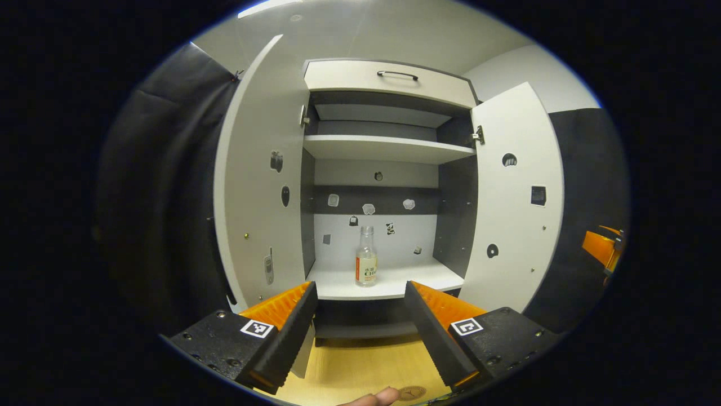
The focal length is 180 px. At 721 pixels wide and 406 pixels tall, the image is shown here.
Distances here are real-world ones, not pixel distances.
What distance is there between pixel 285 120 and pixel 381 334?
68.4 cm

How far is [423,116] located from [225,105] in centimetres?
83.2

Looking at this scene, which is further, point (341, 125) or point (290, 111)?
point (341, 125)

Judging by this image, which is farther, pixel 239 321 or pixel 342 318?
pixel 342 318

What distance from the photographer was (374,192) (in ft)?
2.158

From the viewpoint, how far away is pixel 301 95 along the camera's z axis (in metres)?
0.314

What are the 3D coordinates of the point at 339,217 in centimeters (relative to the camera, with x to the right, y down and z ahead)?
(-7.6, 5.1, 65.6)

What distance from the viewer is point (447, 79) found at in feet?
1.170

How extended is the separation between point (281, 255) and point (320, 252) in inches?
15.59

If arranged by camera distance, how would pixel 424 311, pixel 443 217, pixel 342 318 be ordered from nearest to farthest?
pixel 424 311 < pixel 342 318 < pixel 443 217

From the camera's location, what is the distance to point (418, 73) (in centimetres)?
35.1

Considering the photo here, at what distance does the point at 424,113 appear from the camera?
0.500m

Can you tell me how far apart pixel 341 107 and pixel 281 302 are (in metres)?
0.584

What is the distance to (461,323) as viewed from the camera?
6.5 cm

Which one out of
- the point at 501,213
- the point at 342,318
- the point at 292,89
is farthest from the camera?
the point at 342,318

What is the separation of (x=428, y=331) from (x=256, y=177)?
23.8cm

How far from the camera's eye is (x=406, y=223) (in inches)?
26.37

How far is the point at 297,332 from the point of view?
8.2cm

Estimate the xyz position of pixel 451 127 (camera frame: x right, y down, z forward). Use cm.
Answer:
(31.9, -31.0, 51.7)

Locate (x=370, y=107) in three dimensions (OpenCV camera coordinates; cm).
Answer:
(3.2, -35.2, 49.0)

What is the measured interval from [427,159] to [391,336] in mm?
694

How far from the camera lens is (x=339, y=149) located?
49.3 cm
